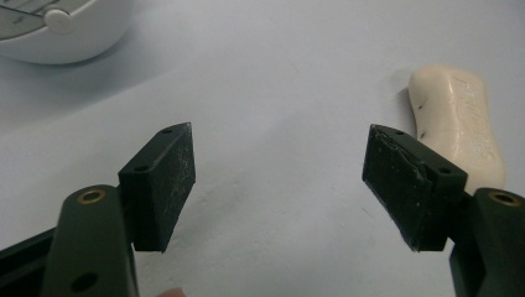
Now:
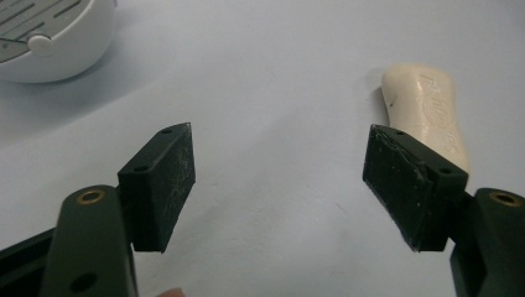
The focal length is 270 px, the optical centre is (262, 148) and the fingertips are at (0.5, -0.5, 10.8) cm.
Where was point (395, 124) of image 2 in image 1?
[424, 127]
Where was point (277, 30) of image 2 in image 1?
[301, 25]
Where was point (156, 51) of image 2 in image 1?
[175, 39]
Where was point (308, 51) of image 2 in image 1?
[333, 48]
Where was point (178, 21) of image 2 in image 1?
[199, 9]
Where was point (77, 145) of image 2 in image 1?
[86, 134]
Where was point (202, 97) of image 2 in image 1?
[220, 90]
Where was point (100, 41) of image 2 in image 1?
[119, 23]
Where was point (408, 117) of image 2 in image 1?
[440, 121]
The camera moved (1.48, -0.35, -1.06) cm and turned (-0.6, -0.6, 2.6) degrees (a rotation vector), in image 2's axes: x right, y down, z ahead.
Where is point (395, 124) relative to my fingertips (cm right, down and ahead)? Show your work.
Same point in image 1: (424, 127)
Lens distortion: small
Without the rotation = (424, 127) rotated by (0.6, 0.6, -2.6) degrees = (427, 117)
Parallax in x = 427 - 395 = 32 px
Pixels from centre = 427 - 262 = 165 px
Depth = (focal length · move right - pixels from centre · move ahead) / parallax = (270 · 1.48 - 165 · (-1.06)) / 32 = (399.6 - (-174.9)) / 32 = 574.5 / 32 = 18.0 cm
Right of the camera = (x - centre x) · depth / focal length = (395 - 262) · 18.0 / 270 = 8.9 cm
Down from the camera = (y - centre y) · depth / focal length = (124 - 148) · 18.0 / 270 = -1.6 cm
From the fingertips = (right, down, depth) - fingertips = (8.9, -1.6, 18.0) - (0.5, -0.5, 10.8) = (8.4, -1.1, 7.2) cm
Would the fingertips close on that exact spot? no
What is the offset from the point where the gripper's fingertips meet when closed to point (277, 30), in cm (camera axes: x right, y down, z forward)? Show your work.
Same point in image 1: (301, 25)
Lens distortion: small
Without the rotation = (301, 25) rotated by (0.6, 0.6, -2.6) degrees = (298, 20)
Parallax in x = 298 - 277 = 21 px
Pixels from centre = 298 - 262 = 36 px
Depth = (focal length · move right - pixels from centre · move ahead) / parallax = (270 · 1.48 - 36 · (-1.06)) / 21 = (399.6 - (-38.16)) / 21 = 437.76 / 21 = 20.8 cm
Right of the camera = (x - centre x) · depth / focal length = (277 - 262) · 20.8 / 270 = 1.2 cm
Down from the camera = (y - centre y) · depth / focal length = (30 - 148) · 20.8 / 270 = -9.1 cm
From the fingertips = (right, down, depth) - fingertips = (1.2, -9.1, 20.8) - (0.5, -0.5, 10.8) = (0.7, -8.6, 10.0) cm
Would the fingertips close on that exact spot? no
